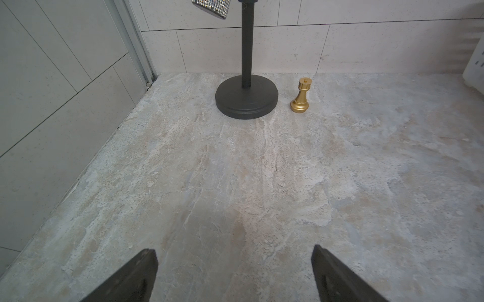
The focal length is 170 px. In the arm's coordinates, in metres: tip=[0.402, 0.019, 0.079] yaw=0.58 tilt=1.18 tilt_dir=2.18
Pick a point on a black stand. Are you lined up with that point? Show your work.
Black stand: at (246, 98)
Spot straight below the gripper: (241, 274)
Gap right in the image ≈ 0.014 m
Gap up in the image ≈ 0.224 m
Image right, in the arm's axes = (cos(yaw), sin(yaw)) = (cos(0.58), sin(0.58)) = (0.836, 0.548)
Image up, in the arm's axes = (-sin(yaw), cos(yaw)) = (-0.548, 0.836)
Move = gap right · image right + gap up · image up = 0.014 · (0.836, 0.548) + 0.224 · (-0.548, 0.836) = (-0.111, 0.195) m
Goal = tip + move = (0.402, 0.019) + (-0.111, 0.195) = (0.291, 0.214) m
Length of the move = √((-0.111)² + 0.195²) = 0.224 m
Lined up (within 0.02 m)? 0.224 ≥ 0.02, so no
